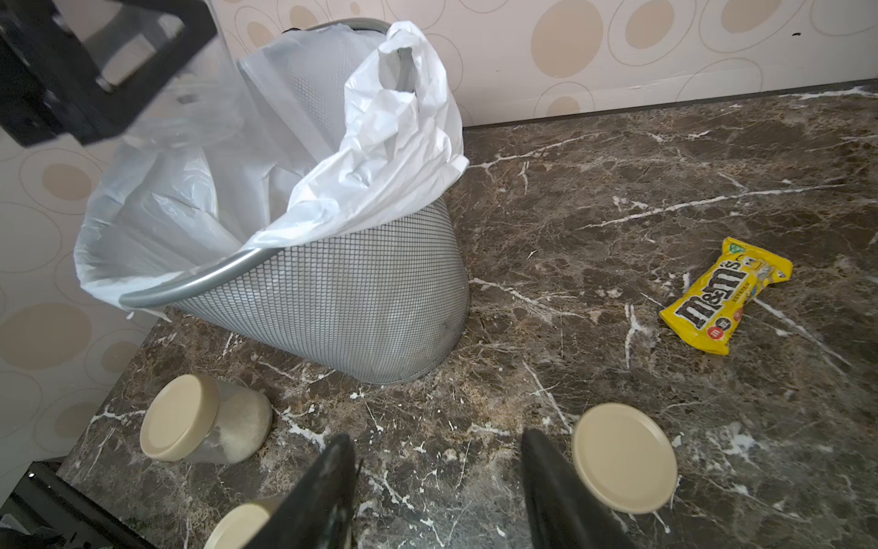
Give the end-effector-frame move to the loose lid @ (x=624, y=457), all three parts.
A. left: 0.166 m / up: 0.173 m / forward: 0.116 m
B. right: 0.166 m / up: 0.173 m / forward: 0.116 m
C. right: 0.166 m / down: 0.173 m / forward: 0.116 m
D. left: 0.166 m / down: 0.173 m / forward: 0.116 m
C
Give me the side offset to the bin @ (x=369, y=304), measured from the fingertips.
A. right: 0.057 m
B. left: 0.057 m
B
How far away along the pointing direction is the bin @ (x=369, y=304) from the gripper fingertips?
A. 0.729 m
B. 0.148 m
C. 0.429 m
D. 0.252 m
B
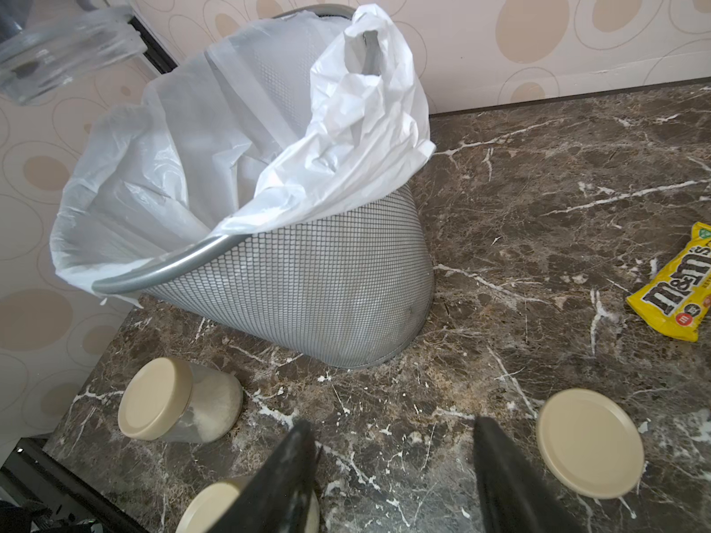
Give the end-effector-frame move to the loose beige lid @ (x=589, y=443), all three parts.
A. left: 0.175 m / down: 0.165 m / forward: 0.112 m
B. left: 0.175 m / up: 0.165 m / forward: 0.112 m
C. right: 0.175 m / up: 0.165 m / forward: 0.112 m
D. right: 0.175 m / down: 0.165 m / forward: 0.112 m
D
